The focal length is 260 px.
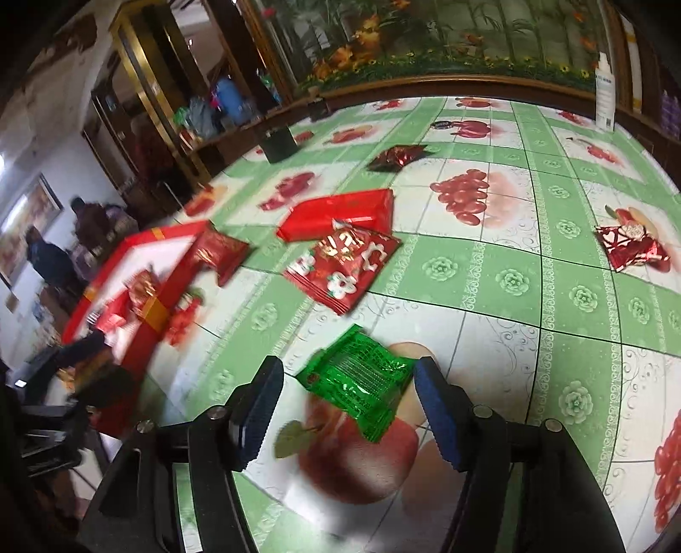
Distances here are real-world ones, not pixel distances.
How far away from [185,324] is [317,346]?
0.142 m

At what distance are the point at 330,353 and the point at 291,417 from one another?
0.044 metres

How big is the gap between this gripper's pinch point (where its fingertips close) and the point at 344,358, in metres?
0.006

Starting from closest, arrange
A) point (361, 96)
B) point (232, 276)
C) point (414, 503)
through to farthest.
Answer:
point (414, 503)
point (232, 276)
point (361, 96)

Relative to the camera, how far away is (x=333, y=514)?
91 mm

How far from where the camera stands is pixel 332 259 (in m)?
0.175

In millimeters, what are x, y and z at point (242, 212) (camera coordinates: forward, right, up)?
(313, -137, 105)

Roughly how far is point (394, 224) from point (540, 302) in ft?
0.409

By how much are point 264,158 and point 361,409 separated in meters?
0.502

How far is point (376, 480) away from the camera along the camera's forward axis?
0.098m

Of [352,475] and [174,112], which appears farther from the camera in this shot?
[174,112]

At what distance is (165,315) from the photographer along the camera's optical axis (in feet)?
0.706

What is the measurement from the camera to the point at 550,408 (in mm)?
90

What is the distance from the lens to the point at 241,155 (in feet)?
4.744

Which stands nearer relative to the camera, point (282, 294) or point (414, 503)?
point (414, 503)

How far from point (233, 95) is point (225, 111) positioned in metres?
0.125

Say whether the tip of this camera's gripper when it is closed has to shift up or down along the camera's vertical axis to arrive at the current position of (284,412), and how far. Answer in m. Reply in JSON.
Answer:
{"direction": "down", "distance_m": 0.030}

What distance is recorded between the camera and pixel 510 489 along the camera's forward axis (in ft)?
0.244

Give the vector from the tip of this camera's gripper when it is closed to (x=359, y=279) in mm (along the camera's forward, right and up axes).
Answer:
(38, 6, 45)

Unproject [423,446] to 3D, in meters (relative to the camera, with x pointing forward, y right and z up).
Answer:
(0.102, 0.035, -0.070)

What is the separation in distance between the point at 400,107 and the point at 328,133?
17.9 centimetres

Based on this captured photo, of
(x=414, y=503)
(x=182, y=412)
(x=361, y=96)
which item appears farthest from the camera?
(x=361, y=96)

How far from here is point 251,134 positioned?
4.168 ft

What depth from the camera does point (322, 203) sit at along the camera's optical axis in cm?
22.6

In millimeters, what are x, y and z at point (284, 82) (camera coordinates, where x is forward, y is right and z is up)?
(1096, -356, 1195)

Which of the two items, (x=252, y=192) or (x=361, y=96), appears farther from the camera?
(x=361, y=96)

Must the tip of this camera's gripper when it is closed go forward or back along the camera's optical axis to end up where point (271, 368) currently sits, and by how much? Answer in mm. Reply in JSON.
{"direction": "back", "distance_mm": 25}
